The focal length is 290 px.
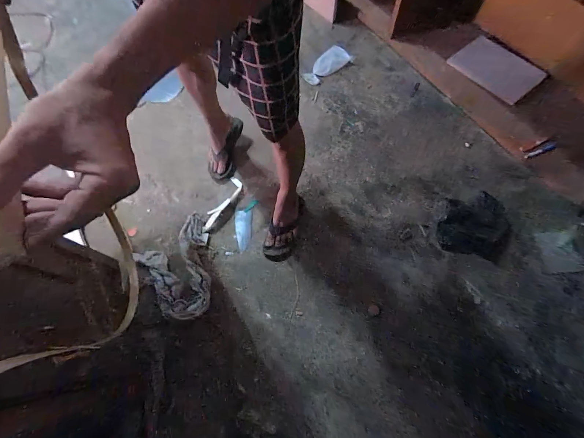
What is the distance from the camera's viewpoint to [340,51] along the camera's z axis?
4.579ft

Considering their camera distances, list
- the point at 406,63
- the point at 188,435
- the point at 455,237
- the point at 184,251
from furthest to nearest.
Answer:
the point at 406,63 → the point at 184,251 → the point at 455,237 → the point at 188,435

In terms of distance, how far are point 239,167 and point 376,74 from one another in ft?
2.71

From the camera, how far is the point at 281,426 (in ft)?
2.74

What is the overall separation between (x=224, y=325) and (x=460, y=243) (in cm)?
79.1

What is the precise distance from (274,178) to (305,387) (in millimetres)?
733

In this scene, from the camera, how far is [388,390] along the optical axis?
78.3 cm

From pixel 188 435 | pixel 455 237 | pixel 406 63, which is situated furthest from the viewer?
pixel 406 63

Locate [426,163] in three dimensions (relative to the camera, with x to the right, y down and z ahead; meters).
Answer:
(0.556, -0.230, 1.206)

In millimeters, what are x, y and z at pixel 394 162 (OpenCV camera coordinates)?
(424, -235, 1210)

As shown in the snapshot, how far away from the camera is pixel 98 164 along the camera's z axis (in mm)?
219

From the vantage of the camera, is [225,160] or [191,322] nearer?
[191,322]

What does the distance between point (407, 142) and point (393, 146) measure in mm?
66

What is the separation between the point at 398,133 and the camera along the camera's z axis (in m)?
1.28

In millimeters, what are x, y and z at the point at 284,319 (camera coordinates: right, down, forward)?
(-25, 328, 951)

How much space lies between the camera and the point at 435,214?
104.6 cm

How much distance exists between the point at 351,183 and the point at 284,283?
472mm

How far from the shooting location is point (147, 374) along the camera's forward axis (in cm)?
87.9

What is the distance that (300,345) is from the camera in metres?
0.92

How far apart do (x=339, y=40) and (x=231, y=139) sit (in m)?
0.88

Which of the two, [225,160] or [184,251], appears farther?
[225,160]

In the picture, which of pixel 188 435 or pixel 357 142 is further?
pixel 357 142

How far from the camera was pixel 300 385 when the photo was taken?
2.849 feet
